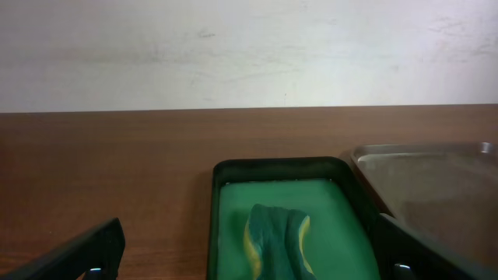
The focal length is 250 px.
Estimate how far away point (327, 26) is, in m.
0.554
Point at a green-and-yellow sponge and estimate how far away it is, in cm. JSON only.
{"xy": [277, 225], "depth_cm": 27.0}
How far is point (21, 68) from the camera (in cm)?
53.7
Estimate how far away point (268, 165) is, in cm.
36.3
